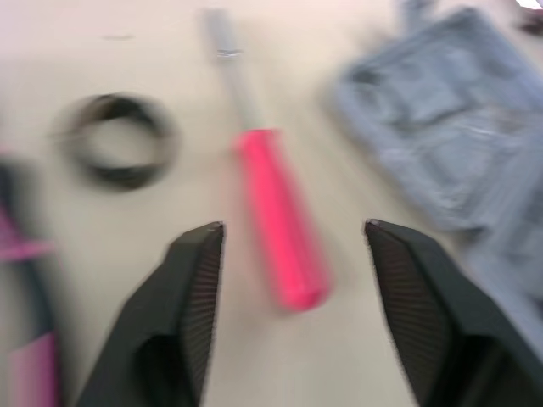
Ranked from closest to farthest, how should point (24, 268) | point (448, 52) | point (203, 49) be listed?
point (24, 268), point (203, 49), point (448, 52)

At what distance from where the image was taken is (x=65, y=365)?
0.106m

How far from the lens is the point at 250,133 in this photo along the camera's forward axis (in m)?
0.159

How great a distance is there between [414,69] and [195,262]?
0.683ft

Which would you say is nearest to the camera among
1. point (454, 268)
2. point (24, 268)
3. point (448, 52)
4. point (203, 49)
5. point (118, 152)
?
point (454, 268)

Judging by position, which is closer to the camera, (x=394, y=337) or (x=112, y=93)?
(x=394, y=337)

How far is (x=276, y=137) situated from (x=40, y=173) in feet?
0.329

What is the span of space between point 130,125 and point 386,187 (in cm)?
13.2

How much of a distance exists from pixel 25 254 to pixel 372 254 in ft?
0.375

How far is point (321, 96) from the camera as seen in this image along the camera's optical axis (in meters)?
0.188

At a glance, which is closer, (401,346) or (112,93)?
(401,346)

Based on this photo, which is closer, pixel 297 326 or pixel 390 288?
pixel 390 288

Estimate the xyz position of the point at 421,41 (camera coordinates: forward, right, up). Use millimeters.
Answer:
(224, 104, 111)

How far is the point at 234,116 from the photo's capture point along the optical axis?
0.528 feet

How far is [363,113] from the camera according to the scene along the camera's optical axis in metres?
0.194

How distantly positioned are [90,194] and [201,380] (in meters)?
0.089

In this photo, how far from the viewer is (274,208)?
0.146m

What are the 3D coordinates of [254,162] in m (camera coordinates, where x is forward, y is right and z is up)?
(0.154, -0.007, 0.019)

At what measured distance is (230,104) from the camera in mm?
163

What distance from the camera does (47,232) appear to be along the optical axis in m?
0.117

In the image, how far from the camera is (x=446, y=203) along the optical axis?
19.0cm

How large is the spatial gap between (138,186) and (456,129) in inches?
7.65

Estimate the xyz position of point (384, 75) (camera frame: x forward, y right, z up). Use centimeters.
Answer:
(20.3, 7.1, 7.9)
